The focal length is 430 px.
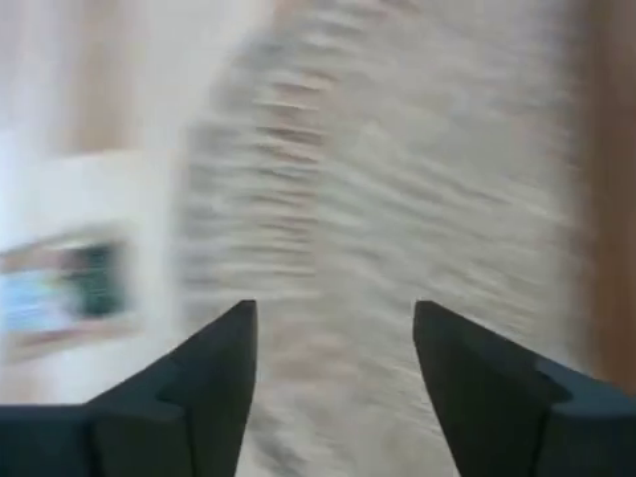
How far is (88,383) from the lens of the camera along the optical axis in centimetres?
22.8

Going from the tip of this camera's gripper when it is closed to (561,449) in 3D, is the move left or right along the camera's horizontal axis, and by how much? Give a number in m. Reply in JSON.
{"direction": "right", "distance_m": 0.028}

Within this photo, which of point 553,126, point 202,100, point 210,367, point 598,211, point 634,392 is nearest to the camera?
point 210,367

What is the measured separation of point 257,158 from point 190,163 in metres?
0.04

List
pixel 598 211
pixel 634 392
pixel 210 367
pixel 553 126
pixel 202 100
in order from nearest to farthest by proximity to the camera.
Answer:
pixel 210 367
pixel 634 392
pixel 598 211
pixel 553 126
pixel 202 100

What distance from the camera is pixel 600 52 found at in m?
0.21

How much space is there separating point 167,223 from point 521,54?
221 millimetres

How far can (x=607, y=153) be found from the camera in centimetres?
19.7

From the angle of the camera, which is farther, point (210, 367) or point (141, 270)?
point (141, 270)

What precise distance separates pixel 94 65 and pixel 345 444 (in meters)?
0.27

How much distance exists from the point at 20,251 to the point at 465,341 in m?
0.26

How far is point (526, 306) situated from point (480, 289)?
0.02 meters

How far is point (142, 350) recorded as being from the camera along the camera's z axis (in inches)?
9.04

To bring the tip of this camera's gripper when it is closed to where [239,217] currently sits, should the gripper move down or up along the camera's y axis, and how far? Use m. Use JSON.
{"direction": "up", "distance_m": 0.031}

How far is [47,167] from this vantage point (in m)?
0.26

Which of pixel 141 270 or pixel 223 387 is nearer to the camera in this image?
pixel 223 387

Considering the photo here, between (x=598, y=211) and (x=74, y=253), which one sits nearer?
(x=598, y=211)

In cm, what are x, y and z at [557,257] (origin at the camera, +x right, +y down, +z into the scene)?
(11.9, 1.0, 22.0)

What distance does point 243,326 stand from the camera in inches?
3.45

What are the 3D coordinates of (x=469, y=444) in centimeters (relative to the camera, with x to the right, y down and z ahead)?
(2.8, 3.8, 8.1)

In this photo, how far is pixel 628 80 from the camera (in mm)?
187

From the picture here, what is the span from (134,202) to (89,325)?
0.07 metres

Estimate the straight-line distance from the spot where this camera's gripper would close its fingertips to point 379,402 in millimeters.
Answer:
122

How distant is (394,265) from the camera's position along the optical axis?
22.6 centimetres

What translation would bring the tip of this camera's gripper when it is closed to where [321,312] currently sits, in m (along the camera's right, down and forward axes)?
(-0.003, 0.019, 0.114)

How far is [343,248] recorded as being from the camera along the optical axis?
230mm

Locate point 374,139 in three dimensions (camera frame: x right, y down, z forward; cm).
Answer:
(3.1, -5.5, 24.2)
